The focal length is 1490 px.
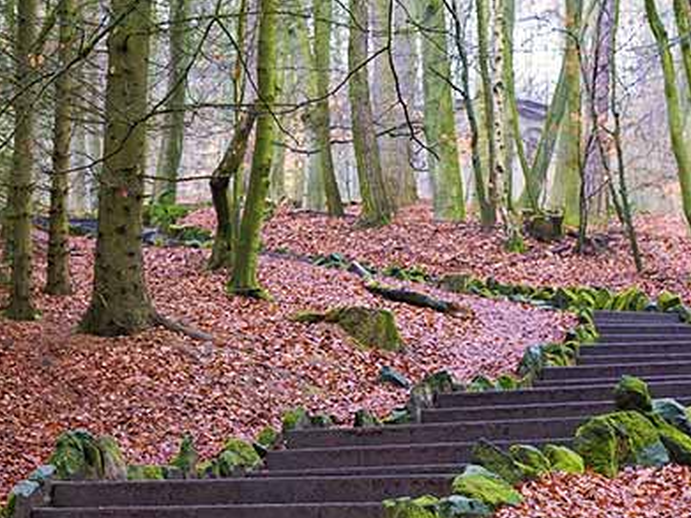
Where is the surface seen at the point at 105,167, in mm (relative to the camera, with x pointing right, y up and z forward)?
(-2598, 991, 16054)

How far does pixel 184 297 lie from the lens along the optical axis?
62.8 feet

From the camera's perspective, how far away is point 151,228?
98.1ft

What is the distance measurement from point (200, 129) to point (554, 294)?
15.8 m

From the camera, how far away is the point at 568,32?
86.9ft

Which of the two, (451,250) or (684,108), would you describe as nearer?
(451,250)

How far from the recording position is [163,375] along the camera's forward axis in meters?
15.2

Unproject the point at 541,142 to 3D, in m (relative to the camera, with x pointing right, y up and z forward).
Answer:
(4.25, 2.52, 32.33)

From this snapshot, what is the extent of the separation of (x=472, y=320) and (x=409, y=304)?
37.6 inches

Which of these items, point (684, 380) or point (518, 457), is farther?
point (684, 380)

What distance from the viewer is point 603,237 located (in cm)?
2893

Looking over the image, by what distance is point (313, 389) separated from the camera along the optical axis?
15994 millimetres

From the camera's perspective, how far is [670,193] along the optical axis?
1994 inches

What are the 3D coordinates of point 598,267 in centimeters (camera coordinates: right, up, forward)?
(450, -16, 2650)

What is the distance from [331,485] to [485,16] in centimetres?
1971

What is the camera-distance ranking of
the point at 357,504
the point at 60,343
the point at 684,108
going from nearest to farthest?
the point at 357,504
the point at 60,343
the point at 684,108

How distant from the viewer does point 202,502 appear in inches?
395

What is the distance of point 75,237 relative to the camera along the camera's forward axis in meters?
28.4

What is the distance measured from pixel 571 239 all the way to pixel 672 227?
813 cm

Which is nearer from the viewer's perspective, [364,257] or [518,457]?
[518,457]

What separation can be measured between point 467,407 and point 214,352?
3.74 meters

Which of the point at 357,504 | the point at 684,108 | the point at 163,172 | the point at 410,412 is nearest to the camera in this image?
the point at 357,504

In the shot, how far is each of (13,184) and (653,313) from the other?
964cm
